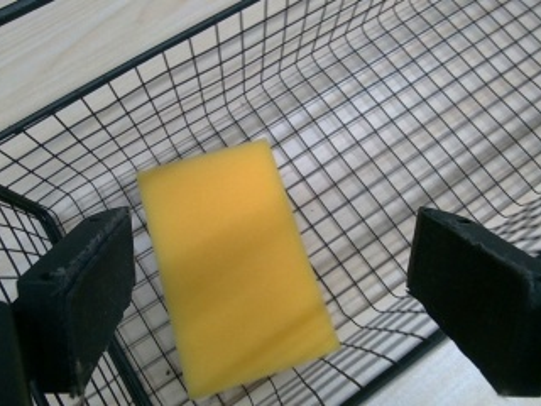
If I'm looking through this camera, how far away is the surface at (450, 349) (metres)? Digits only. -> 0.199
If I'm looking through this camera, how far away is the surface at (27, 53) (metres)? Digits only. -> 0.227
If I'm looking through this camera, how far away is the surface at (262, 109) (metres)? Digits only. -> 0.225
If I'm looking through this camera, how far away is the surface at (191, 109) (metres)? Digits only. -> 0.210
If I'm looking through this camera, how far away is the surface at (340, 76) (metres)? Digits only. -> 0.234
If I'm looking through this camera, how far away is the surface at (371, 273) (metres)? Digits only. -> 0.205
